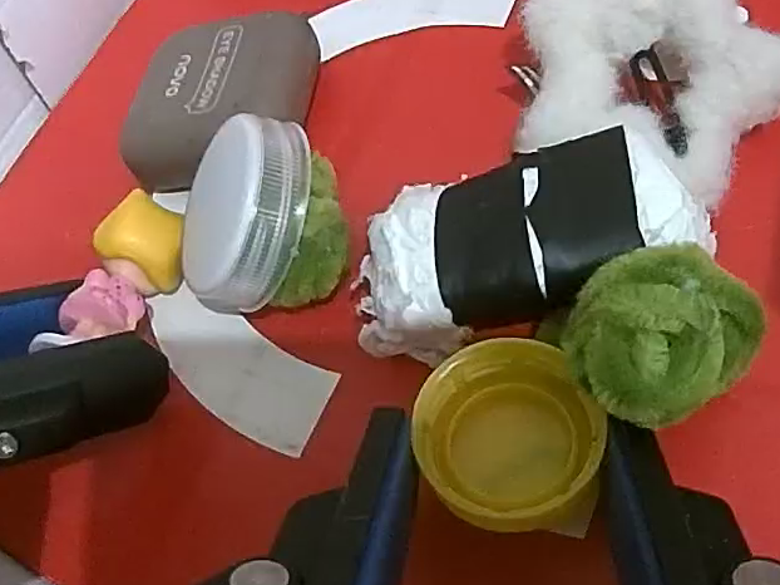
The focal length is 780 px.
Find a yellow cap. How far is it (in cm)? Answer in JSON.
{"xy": [509, 431], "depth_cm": 12.2}
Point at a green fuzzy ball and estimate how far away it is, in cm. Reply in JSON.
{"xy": [661, 332], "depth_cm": 10.9}
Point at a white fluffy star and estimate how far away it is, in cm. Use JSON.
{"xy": [661, 48], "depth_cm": 16.4}
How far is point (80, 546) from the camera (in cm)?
13.1
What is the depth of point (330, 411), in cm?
14.3
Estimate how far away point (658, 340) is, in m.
0.109
